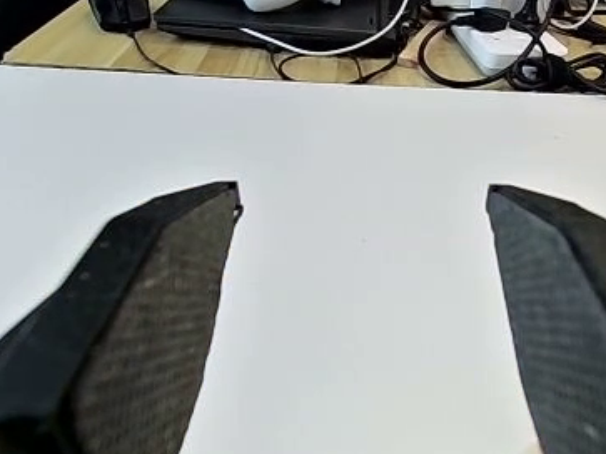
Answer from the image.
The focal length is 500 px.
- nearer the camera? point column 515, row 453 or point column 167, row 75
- point column 515, row 453
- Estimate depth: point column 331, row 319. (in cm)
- 26.9 centimetres
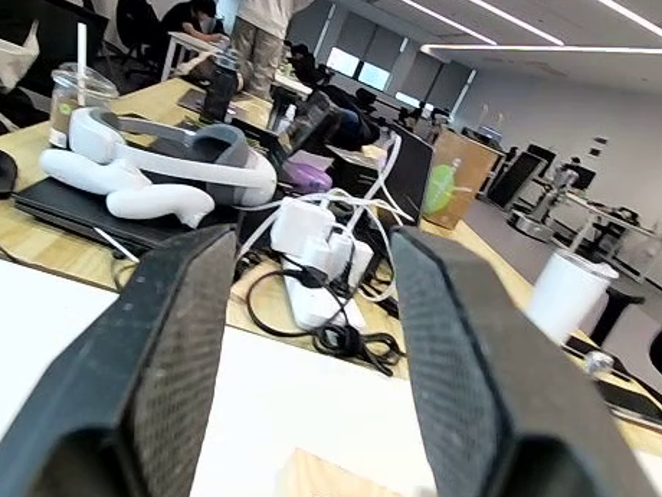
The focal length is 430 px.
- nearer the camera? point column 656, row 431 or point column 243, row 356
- point column 243, row 356
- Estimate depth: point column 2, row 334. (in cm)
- 34.0 centimetres
